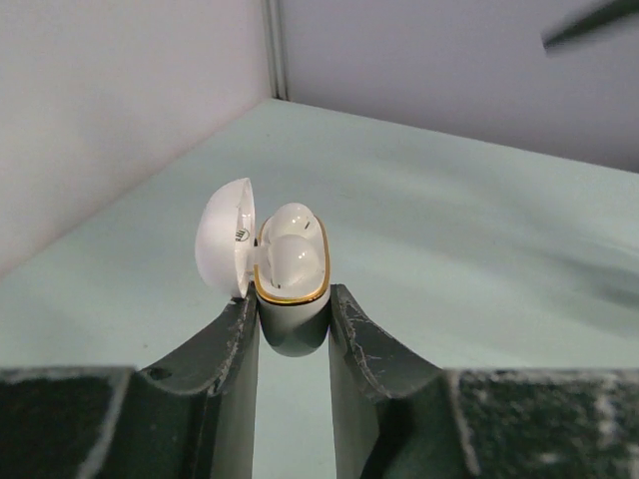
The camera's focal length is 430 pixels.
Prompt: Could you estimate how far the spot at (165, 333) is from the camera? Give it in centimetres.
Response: 45.7 centimetres

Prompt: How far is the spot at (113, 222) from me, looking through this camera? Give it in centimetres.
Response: 61.1 centimetres

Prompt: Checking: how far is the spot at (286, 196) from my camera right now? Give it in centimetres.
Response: 64.2 centimetres

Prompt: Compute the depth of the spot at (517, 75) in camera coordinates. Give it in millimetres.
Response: 713 millimetres

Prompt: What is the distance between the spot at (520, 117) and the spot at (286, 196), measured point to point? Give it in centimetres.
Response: 43.6 centimetres

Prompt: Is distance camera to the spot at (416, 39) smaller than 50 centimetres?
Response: no

